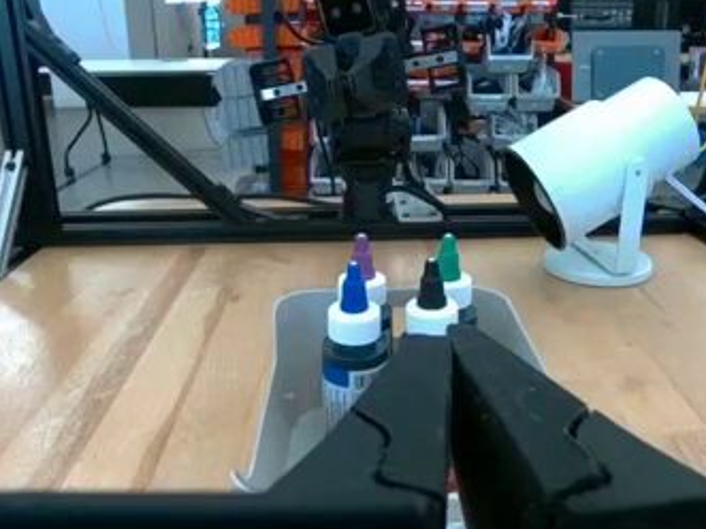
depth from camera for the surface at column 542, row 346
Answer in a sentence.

It's 53 centimetres away.

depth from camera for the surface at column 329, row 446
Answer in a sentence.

It's 7 centimetres away.

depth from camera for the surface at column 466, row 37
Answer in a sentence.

It's 226 centimetres away.

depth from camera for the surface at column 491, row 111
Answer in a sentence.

It's 227 centimetres away.

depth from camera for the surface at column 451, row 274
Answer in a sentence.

It's 38 centimetres away.

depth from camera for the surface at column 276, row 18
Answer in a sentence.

It's 254 centimetres away.

